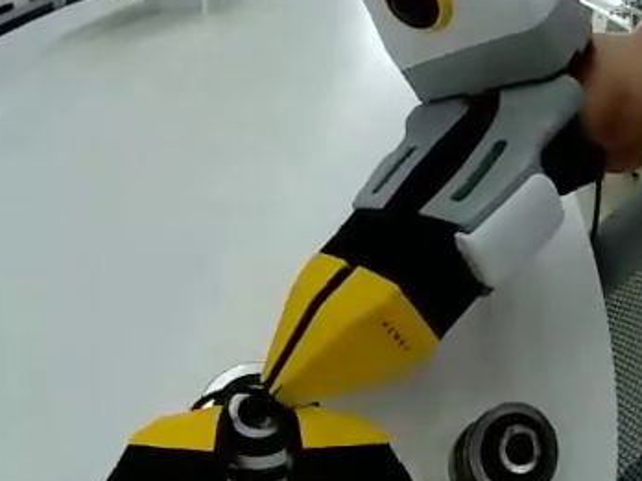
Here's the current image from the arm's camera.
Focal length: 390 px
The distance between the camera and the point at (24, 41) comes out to 57.1cm.
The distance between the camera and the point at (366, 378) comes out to 10.4cm.
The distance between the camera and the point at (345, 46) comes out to 44.7cm.
